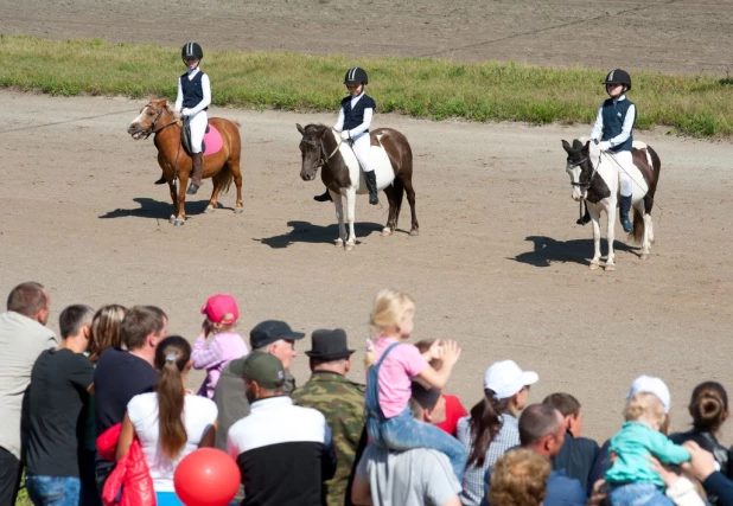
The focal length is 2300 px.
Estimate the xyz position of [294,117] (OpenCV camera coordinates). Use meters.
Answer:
(-1.53, -2.88, 48.97)

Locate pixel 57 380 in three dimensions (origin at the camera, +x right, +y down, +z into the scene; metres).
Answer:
(-2.02, 0.84, 15.08)

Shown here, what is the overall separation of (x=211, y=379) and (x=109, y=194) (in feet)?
78.9

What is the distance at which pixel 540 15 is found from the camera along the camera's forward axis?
7319 cm

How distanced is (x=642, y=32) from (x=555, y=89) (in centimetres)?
1930

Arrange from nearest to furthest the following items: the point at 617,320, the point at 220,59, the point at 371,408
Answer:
the point at 371,408, the point at 617,320, the point at 220,59

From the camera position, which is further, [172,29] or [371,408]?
[172,29]

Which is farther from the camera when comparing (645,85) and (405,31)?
(405,31)

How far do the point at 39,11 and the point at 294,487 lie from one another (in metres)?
67.2

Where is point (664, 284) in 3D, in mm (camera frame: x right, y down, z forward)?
(3967, 426, 30625)

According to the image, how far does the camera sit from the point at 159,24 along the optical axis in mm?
74812

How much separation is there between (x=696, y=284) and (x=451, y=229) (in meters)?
6.37

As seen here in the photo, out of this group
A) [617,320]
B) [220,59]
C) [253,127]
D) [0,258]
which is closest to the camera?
[617,320]

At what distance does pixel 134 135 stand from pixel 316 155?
14.9ft

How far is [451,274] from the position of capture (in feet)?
104

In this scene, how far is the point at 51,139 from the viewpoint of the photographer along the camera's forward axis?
1868 inches

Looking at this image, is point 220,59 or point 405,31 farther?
point 405,31

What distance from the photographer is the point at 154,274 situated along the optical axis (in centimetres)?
3152

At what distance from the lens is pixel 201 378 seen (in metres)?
24.2

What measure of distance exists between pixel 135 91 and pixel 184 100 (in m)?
15.9

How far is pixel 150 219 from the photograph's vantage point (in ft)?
125

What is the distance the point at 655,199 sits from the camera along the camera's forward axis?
3809 cm

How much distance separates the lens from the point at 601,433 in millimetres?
20734
